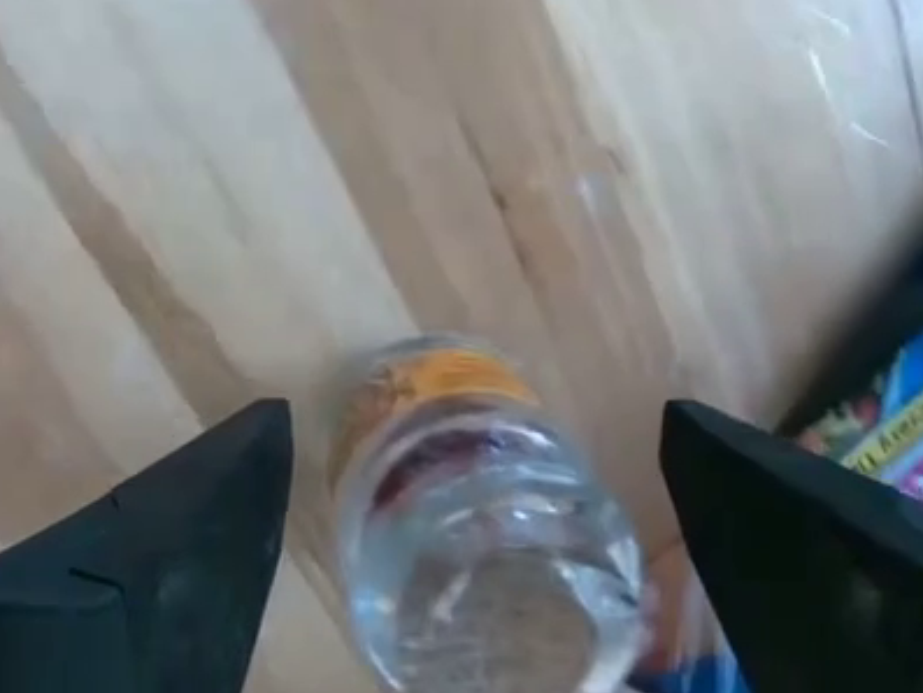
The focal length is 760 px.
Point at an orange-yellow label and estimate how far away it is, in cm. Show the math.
Pixel: (452, 370)
Edge pixels: (340, 431), (504, 365)
Apparent span = √((504 - 340)² + (431 - 365)²) = 177 px
True span ≈ 3.2 cm
Distance = focal length · true span / apparent span = 760 · 3.2 / 177 = 13.7 cm
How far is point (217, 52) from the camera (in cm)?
12.5
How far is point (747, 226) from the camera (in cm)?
15.1
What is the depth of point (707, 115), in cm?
14.3
